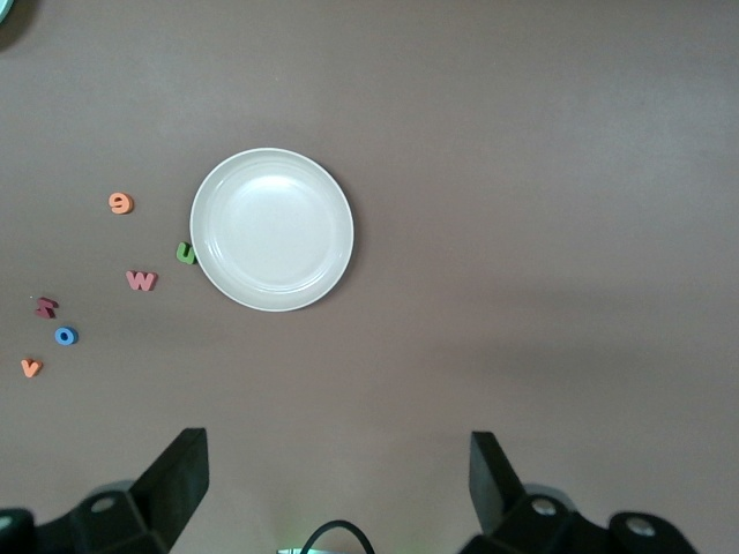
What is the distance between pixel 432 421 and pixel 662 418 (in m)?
0.313

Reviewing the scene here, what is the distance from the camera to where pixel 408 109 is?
52.6 cm

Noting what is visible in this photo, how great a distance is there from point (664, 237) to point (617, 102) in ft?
0.578

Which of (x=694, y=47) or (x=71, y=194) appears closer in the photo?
(x=694, y=47)

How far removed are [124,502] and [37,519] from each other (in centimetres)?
78.3

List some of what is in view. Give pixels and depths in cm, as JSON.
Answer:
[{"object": "beige plate", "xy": [271, 162], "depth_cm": 53.6}]

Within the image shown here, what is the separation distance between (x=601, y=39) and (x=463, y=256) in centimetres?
29.1

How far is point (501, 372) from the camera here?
0.596m

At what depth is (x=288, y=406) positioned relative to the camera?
2.024ft

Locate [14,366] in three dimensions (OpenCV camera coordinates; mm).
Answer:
(-498, 122, 615)

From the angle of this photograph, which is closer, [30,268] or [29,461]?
[30,268]

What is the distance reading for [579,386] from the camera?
0.597 meters

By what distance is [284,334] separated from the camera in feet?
1.949

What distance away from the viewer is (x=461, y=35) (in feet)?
1.660

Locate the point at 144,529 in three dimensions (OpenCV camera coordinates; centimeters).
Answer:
(-5.4, 5.9, 10.5)

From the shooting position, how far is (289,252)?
566 millimetres

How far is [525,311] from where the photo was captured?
57.7 cm

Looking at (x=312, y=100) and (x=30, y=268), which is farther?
(x=30, y=268)
